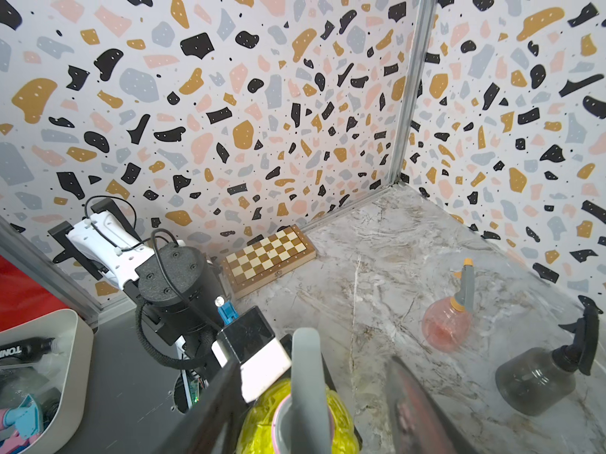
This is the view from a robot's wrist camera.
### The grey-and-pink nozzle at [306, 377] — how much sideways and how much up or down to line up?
left by 0.4 centimeters, down by 1.3 centimeters

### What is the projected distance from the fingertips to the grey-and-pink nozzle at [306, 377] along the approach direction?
around 0.6 centimeters

